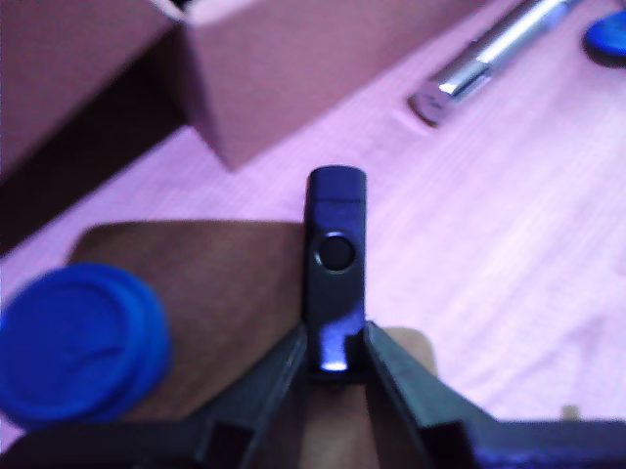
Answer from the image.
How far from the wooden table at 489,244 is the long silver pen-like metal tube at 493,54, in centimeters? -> ~7 cm
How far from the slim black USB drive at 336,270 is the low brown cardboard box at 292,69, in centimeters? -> ~6 cm
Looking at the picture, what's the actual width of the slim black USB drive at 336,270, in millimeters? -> ~18 mm
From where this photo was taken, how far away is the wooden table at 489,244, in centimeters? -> ~15 cm
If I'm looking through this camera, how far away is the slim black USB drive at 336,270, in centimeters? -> ~13 cm
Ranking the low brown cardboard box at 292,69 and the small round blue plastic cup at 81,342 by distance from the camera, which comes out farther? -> the low brown cardboard box
